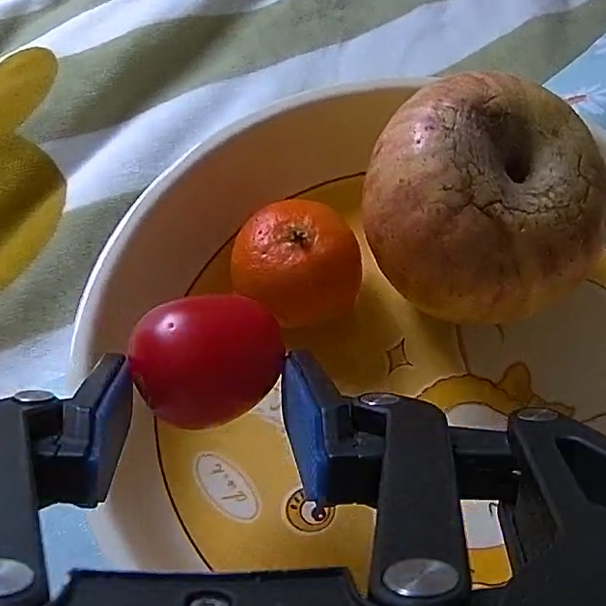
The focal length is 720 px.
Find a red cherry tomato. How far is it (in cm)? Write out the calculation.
Pixel: (206, 359)
Opposite edges: (193, 297), (221, 423)
Size in the image = sqrt((221 - 193)^2 + (423 - 297)^2) = 129 px
Actual size ≈ 2.7 cm
Distance from the camera = focal length * actual size / size in the image = 720 * 2.7 / 129 = 15.1 cm
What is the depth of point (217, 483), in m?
0.186
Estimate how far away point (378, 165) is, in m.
0.184
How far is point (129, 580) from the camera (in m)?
0.063
